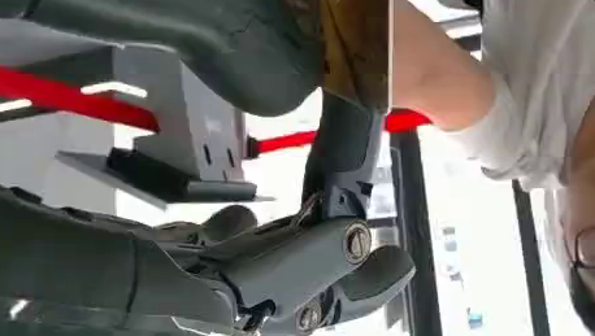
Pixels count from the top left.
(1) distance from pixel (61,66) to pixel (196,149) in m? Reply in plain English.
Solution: I'd say 2.58 m.
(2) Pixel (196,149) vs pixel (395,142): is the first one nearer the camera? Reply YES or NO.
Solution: YES
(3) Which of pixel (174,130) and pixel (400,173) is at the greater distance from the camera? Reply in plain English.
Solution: Pixel (400,173) is farther.
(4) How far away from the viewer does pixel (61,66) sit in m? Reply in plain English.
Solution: Around 3.43 m.
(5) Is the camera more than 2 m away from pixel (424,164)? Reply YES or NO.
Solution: YES
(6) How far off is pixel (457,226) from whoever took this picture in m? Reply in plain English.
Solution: Close to 3.57 m.
